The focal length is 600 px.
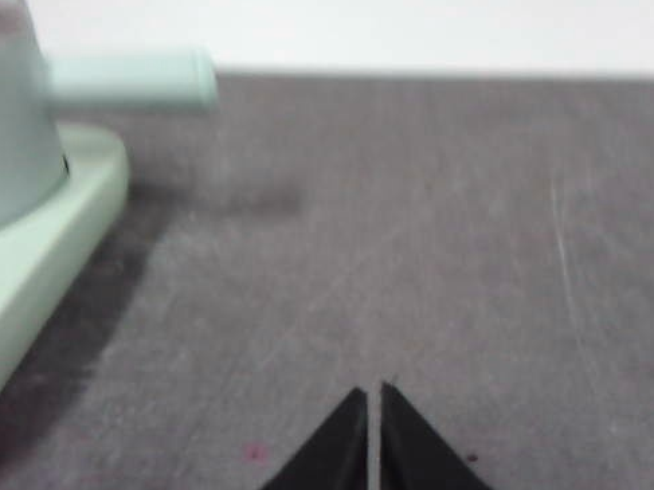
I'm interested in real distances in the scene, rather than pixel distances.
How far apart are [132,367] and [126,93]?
0.433ft

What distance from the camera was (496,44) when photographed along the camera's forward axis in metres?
0.688

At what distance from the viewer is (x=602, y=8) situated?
26.00 inches

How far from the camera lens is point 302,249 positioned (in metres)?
0.381

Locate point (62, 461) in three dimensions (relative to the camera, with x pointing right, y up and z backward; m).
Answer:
(-0.105, -0.087, -0.249)

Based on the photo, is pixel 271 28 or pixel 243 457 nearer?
pixel 243 457

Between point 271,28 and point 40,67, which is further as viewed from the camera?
point 271,28

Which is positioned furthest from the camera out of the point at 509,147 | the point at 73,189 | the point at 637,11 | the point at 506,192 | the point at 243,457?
the point at 637,11

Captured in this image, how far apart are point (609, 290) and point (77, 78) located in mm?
305

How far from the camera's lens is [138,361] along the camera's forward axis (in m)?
0.297

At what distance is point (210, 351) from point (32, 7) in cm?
56.1

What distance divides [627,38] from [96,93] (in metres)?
0.606

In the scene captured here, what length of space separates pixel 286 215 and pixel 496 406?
0.204m

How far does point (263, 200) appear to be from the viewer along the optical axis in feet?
1.426

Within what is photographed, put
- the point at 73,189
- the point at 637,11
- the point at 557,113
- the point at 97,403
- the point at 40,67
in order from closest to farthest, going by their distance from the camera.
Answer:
the point at 97,403 < the point at 40,67 < the point at 73,189 < the point at 557,113 < the point at 637,11

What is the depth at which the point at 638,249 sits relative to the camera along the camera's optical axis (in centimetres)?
38.0

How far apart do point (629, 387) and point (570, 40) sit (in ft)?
1.701

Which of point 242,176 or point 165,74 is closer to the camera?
point 165,74

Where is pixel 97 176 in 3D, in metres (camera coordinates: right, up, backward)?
(-0.125, 0.037, -0.343)

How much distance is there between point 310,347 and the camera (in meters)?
0.304

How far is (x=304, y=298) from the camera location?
1.109 ft

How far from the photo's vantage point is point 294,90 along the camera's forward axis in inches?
25.03

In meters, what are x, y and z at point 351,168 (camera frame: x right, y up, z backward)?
(0.019, 0.061, -0.481)
